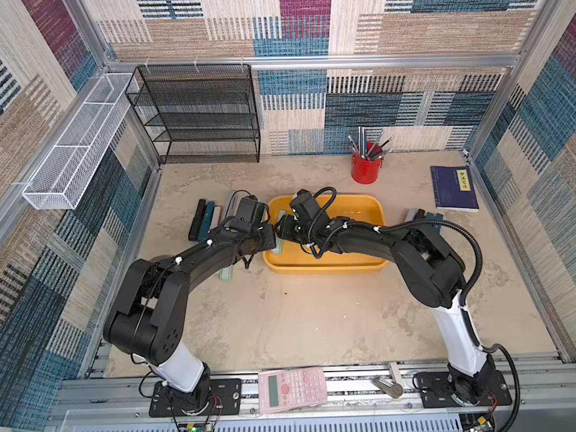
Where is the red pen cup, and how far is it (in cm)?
(364, 171), 111.5 cm
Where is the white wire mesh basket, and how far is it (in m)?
(57, 183), 0.711 m
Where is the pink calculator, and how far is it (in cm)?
(285, 387), 75.1 cm
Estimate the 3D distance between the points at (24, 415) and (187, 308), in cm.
50.9
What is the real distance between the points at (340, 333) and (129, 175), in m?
0.829
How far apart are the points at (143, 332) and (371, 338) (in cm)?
57.0
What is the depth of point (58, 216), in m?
0.769
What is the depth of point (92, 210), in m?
0.895
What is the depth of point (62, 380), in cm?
77.8
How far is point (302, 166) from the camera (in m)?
1.209
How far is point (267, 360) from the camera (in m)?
0.800
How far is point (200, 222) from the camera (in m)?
1.020
